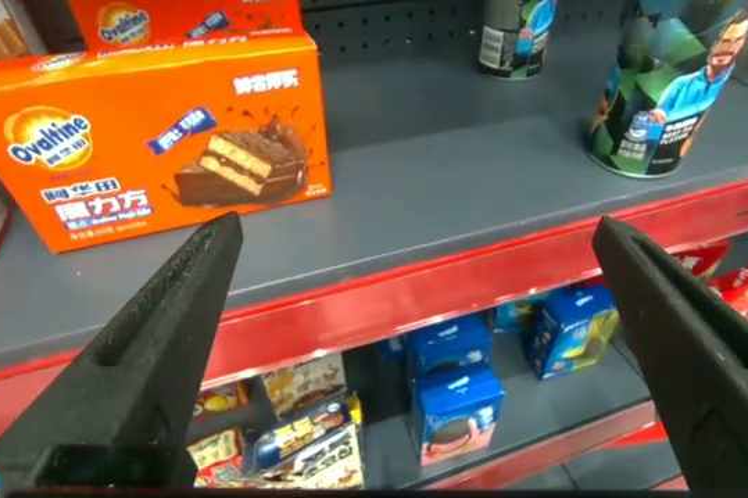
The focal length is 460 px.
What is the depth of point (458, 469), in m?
0.58
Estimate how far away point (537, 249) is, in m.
0.29
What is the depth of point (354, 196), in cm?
31.0
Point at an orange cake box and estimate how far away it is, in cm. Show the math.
Location: (146, 139)
Edge pixels: (129, 50), (154, 232)
Size in the image = √((154 − 129)² + (232 − 50)²) = 184 px
True size ≈ 10.3 cm
Depth = focal length × true size / size in the image = 460 × 10.3 / 184 = 25.8 cm
